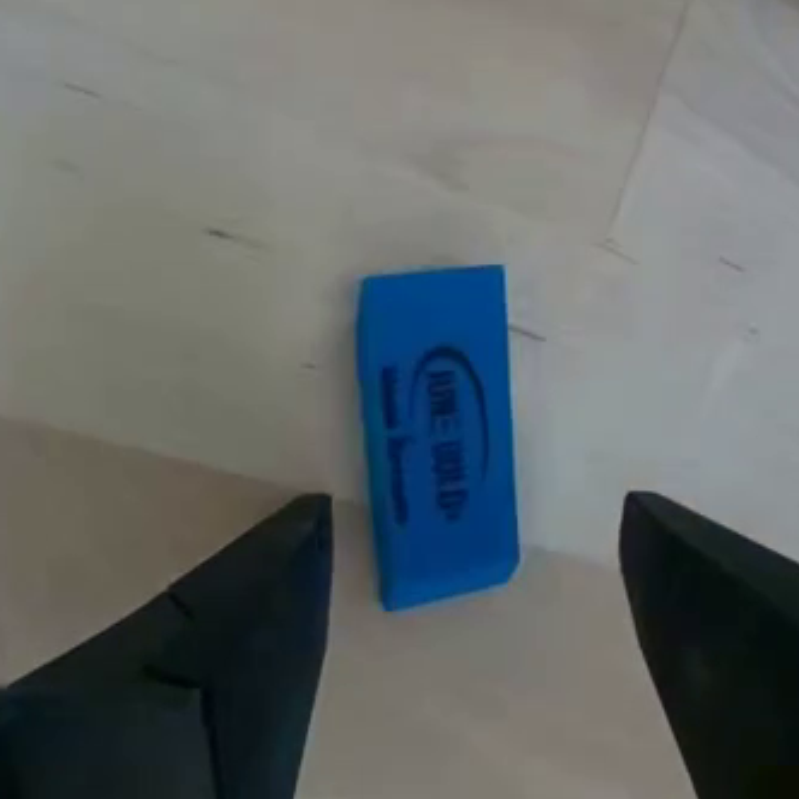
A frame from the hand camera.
[INFO] the blue eraser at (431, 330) sideways distance from gripper: 0.6 centimeters to the left
[INFO] up/down move to align with the blue eraser (tool frame): 2.8 centimeters up
